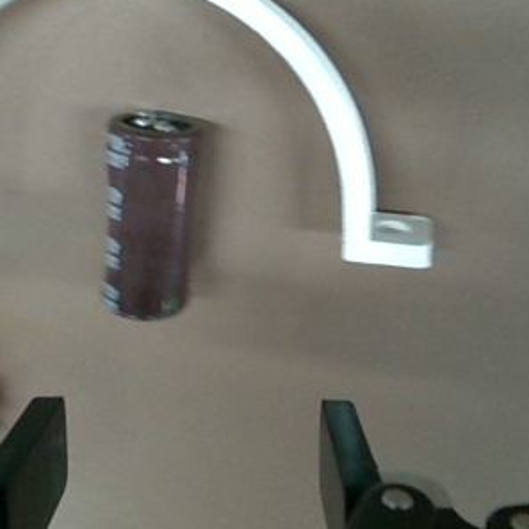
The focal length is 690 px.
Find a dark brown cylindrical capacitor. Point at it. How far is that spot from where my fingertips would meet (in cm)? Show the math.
Where the fingertips would meet: pixel (190, 455), depth: about 16.4 cm
Dark brown cylindrical capacitor: pixel (150, 212), depth: about 21.0 cm
Ahead = object depth - fingertip depth = 21.0 - 16.4 = 4.6 cm
Right of the fingertips: about -1.5 cm
Down from the fingertips: about -5.7 cm
Straight-line distance = sqrt(ahead^2 + right^2 + down^2) = sqrt(4.6^2 + (-1.5)^2 + (-5.7)^2) = 7.5 cm
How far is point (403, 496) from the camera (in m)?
0.113
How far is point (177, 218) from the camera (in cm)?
21.5
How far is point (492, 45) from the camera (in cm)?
20.8
